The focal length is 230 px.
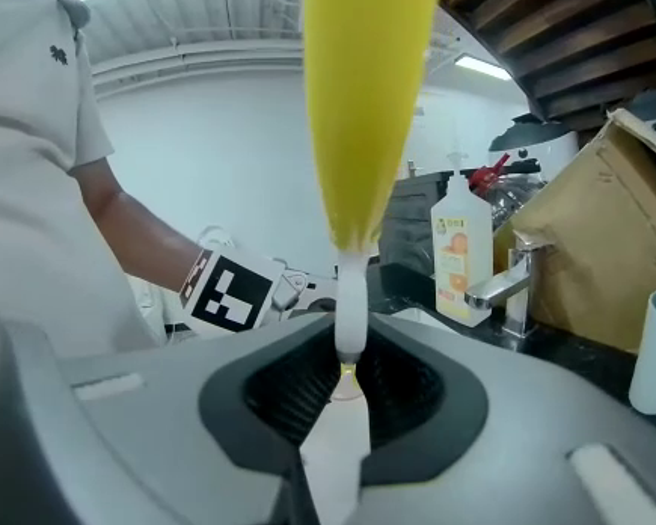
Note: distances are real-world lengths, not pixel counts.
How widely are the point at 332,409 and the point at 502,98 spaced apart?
4201mm

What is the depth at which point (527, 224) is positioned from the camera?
284mm

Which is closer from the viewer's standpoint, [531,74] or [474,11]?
[474,11]

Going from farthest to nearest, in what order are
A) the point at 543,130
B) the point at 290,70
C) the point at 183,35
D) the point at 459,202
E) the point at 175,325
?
1. the point at 175,325
2. the point at 290,70
3. the point at 183,35
4. the point at 543,130
5. the point at 459,202

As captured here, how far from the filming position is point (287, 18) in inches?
51.14

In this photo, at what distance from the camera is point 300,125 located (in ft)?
6.69

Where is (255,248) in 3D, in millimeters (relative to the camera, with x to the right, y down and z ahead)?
(-712, -126, 2231)

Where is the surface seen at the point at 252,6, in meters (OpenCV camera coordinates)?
(-0.724, -2.048, 1.121)

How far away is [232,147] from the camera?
1.96m

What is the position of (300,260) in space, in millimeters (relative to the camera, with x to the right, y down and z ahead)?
(-277, -20, 2351)

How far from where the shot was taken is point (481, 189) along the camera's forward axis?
1.876 feet

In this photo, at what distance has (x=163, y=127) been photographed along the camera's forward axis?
1.75 metres

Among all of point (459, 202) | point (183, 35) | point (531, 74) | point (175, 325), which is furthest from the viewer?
point (175, 325)

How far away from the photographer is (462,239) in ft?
1.11

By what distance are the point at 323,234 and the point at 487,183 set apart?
1861 mm

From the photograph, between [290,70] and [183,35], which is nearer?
[183,35]

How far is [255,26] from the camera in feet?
4.45

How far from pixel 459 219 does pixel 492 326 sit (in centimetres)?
20.7

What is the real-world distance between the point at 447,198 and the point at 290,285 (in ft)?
1.03

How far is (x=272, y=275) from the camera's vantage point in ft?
0.66

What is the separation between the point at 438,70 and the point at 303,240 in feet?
9.21

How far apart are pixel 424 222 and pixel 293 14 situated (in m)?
2.17

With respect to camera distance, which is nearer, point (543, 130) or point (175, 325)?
point (543, 130)
